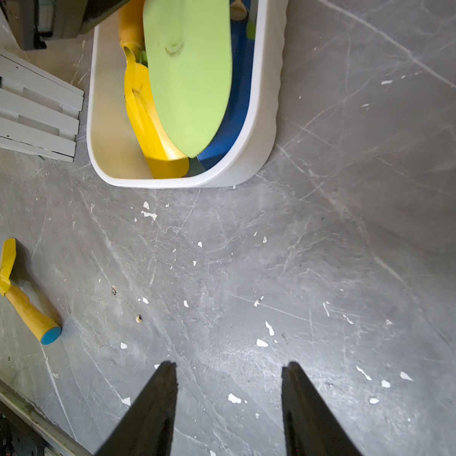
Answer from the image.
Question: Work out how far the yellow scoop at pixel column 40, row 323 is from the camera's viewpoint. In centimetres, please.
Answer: 33.4 centimeters.

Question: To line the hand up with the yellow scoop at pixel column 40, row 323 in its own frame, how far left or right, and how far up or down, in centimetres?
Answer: 24.1 centimeters to the left, 16.4 centimeters down.

